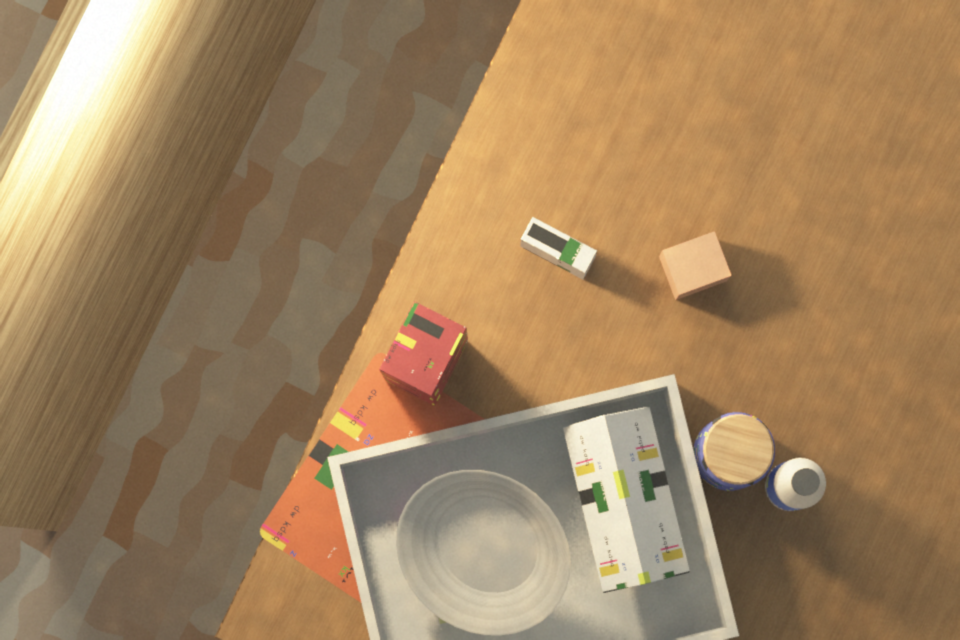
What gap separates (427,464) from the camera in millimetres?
3073

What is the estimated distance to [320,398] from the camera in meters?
3.83

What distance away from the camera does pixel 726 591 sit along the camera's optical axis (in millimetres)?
2986

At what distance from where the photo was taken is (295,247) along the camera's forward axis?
12.617ft

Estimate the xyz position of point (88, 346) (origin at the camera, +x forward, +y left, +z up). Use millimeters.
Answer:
(3393, 496, -34)

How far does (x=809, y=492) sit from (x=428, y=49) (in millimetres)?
1206

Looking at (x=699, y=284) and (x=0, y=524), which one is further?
(x=0, y=524)

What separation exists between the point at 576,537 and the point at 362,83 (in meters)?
1.03

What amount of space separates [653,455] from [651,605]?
0.18 metres

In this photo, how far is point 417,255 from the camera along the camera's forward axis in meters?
3.10

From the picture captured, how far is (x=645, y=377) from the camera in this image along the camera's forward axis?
3085mm

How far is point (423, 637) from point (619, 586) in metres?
0.24

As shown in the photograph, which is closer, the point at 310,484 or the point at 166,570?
the point at 310,484

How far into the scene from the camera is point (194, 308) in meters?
3.84

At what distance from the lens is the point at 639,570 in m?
2.96

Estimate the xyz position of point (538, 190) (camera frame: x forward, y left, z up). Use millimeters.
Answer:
(3106, -68, 150)

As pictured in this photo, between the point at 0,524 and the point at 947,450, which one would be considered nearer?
the point at 947,450
